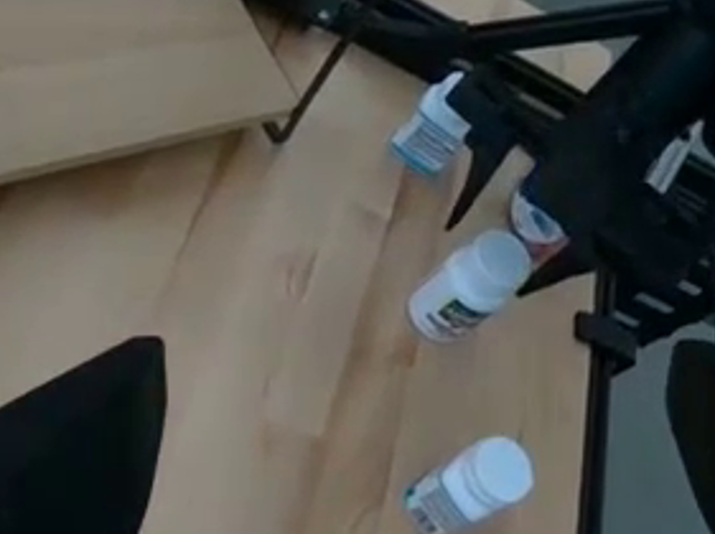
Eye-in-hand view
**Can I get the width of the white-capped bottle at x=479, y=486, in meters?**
My estimate is 0.039 m.

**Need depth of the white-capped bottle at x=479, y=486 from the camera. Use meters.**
Around 0.481 m.

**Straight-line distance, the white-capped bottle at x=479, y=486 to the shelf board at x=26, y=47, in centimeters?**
Roughly 39.6 cm.

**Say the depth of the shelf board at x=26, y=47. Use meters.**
0.532 m.

